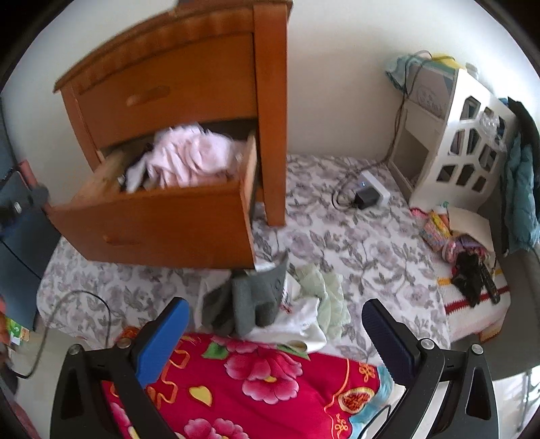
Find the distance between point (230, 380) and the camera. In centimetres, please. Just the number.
20.0
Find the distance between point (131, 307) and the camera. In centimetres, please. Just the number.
37.6
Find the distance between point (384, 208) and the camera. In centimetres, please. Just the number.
53.8
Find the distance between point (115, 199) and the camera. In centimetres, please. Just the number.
19.1
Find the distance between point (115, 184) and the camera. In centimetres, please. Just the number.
38.2
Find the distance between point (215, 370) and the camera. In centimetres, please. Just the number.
20.8
